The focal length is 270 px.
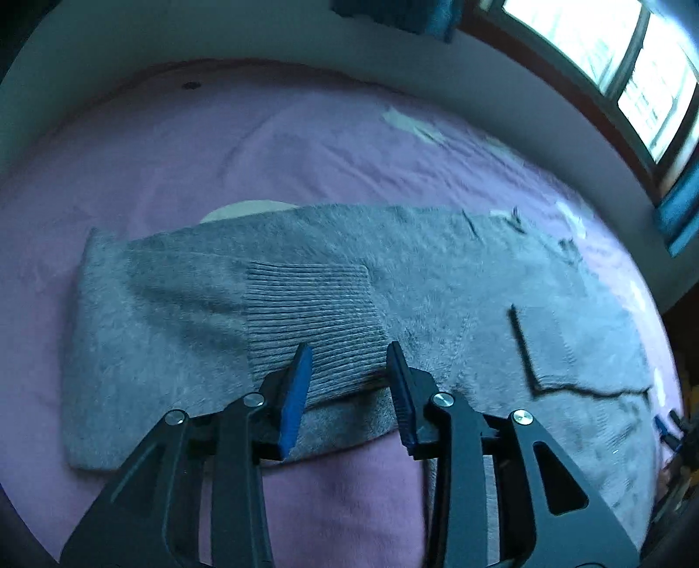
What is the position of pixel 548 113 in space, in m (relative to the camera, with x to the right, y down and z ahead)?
(0.545, -0.465, 0.466)

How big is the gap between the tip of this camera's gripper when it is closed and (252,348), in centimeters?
4.8

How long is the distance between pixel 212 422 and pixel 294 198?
17.5cm

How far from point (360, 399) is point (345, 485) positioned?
0.04 meters

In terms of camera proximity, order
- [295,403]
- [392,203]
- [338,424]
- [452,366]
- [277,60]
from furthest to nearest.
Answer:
[277,60], [392,203], [452,366], [338,424], [295,403]

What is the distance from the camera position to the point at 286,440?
2.63 inches

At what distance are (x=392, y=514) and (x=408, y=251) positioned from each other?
0.18m

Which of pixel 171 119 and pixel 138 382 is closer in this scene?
pixel 138 382

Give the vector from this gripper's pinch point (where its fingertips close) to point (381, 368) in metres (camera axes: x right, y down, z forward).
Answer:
(0.018, 0.010, 0.007)

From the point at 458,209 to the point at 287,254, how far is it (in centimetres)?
19.6

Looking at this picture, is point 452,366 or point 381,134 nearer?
point 452,366

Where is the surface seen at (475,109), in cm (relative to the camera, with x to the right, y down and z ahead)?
(32.0, -43.7, 51.3)

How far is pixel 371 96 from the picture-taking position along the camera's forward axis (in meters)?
0.41

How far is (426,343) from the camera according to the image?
0.511ft

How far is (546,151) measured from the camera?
0.55 meters

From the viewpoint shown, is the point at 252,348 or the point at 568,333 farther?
the point at 568,333

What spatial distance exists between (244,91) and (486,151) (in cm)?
43.2

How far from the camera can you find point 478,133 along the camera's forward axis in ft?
1.55

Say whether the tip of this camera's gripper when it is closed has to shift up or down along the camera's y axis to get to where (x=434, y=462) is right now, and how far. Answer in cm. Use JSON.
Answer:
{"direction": "down", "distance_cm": 6.0}

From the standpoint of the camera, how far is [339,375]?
130 millimetres

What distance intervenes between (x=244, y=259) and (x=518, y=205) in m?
0.38

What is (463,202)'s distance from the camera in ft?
0.91

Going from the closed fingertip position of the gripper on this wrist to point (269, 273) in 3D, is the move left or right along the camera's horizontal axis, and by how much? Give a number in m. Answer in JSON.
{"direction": "left", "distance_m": 0.046}

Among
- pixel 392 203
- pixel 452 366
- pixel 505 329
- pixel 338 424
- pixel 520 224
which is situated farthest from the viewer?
pixel 520 224

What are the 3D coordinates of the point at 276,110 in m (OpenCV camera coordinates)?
(-0.095, -0.230, 0.294)

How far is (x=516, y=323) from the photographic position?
190 mm

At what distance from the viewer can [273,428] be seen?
0.07 m
